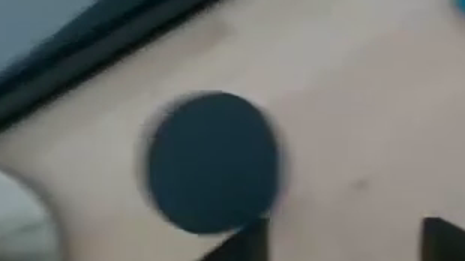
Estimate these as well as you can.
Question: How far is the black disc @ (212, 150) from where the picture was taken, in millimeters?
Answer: Approximately 149 mm.

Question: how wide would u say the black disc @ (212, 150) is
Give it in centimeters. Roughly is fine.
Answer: Approximately 4 cm.

